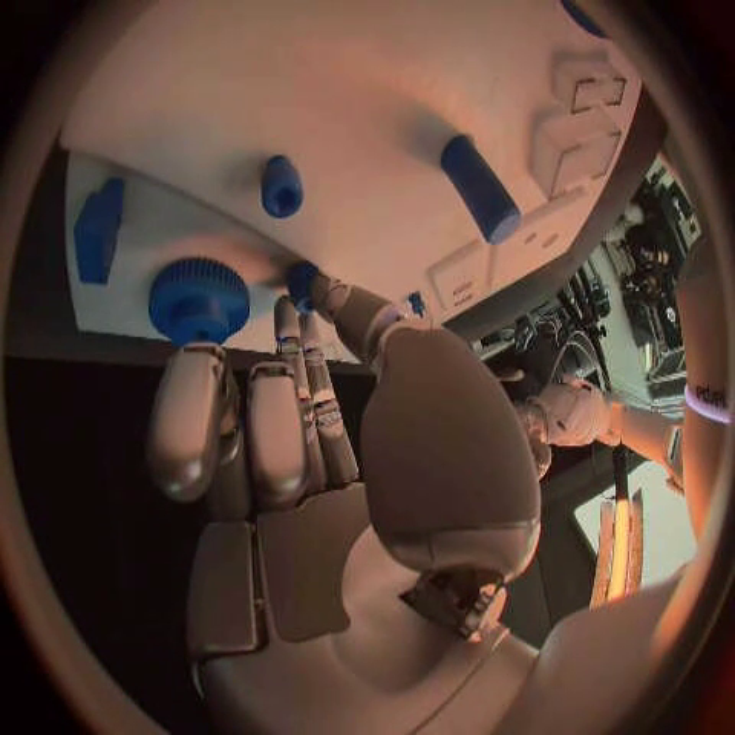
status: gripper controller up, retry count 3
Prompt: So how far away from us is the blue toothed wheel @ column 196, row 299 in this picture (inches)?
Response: 3.3 in

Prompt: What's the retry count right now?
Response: The retry count is 3.

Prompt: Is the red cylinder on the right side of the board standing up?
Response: No red cylinder there, it's blue

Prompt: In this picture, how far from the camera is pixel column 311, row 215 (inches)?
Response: 3.1 in

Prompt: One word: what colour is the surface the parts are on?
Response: White

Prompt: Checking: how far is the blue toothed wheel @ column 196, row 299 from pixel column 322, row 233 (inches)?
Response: 2.8 in

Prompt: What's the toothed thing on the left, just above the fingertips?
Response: A blue gear

